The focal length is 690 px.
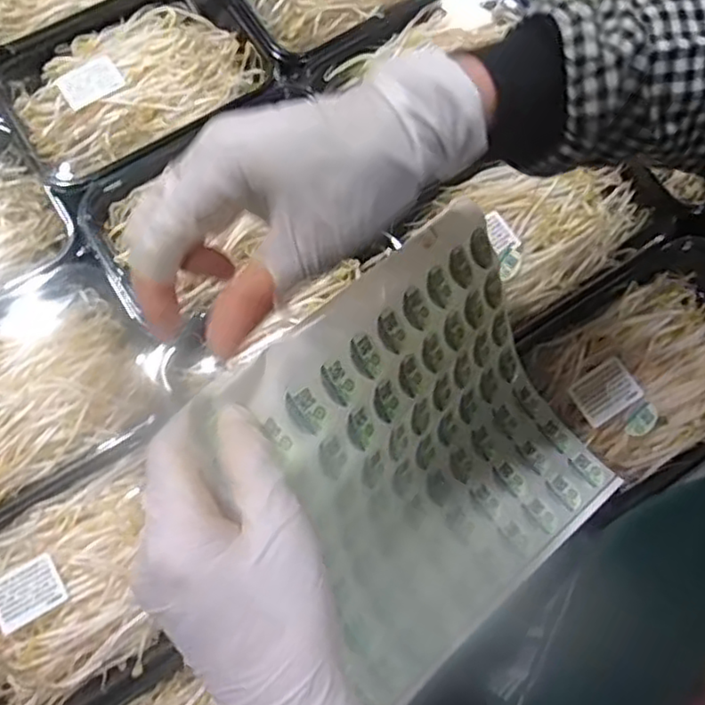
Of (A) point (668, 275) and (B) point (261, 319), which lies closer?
(B) point (261, 319)

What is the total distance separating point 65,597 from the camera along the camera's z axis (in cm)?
40.4

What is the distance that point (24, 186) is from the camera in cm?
46.6

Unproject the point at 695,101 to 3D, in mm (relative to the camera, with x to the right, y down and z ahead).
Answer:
(153, -113, 307)

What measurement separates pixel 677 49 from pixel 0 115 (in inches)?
16.77

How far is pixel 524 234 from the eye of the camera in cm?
46.9

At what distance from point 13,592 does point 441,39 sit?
462 mm

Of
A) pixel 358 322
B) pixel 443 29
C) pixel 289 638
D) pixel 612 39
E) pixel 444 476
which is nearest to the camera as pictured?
pixel 289 638

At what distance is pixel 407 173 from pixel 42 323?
30.2 centimetres

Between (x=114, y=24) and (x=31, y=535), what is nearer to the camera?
(x=31, y=535)

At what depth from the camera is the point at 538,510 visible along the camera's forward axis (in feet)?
1.358

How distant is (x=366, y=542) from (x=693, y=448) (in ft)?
0.761

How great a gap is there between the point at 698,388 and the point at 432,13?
0.325 m

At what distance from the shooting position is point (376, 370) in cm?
32.9

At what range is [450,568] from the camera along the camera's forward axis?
1.292 ft

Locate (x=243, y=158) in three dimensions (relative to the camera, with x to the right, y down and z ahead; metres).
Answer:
(-0.039, -0.069, 0.242)

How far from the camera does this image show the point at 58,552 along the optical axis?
1.352 ft

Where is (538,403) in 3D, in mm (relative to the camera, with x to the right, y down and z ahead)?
(116, 31, 434)

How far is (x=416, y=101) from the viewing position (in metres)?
0.253

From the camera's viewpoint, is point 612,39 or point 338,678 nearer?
point 338,678

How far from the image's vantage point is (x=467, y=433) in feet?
1.320

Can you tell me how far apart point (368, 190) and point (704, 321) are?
0.316 meters

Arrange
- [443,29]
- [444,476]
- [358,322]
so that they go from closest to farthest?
[358,322]
[444,476]
[443,29]
